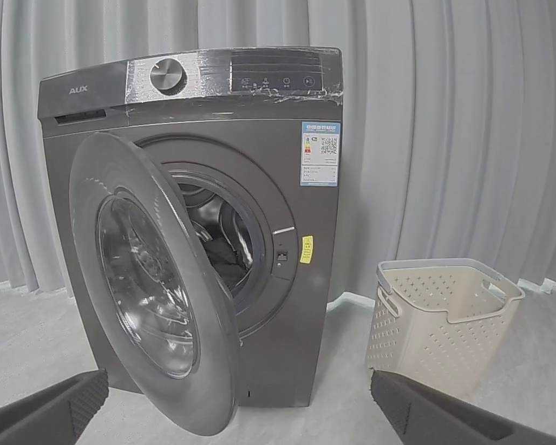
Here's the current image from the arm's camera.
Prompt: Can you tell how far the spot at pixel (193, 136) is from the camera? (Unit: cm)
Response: 46.4 centimetres

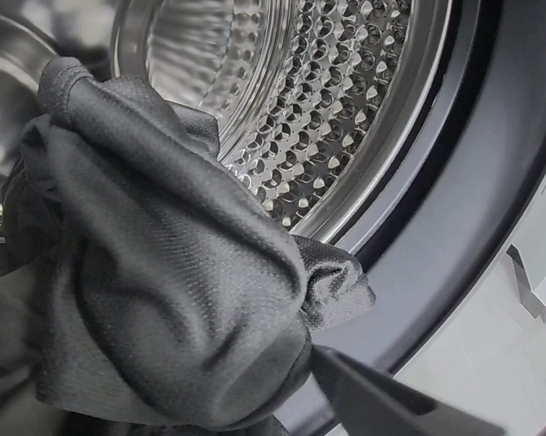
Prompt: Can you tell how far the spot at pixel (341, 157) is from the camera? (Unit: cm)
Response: 26.6 centimetres

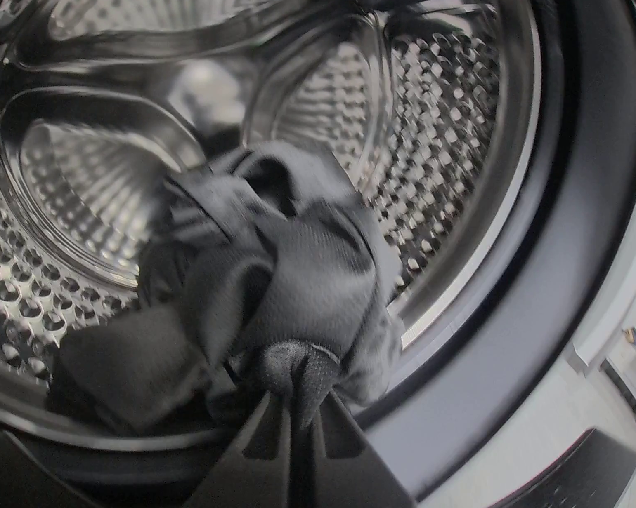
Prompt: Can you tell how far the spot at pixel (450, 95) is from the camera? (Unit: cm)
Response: 19.3 centimetres

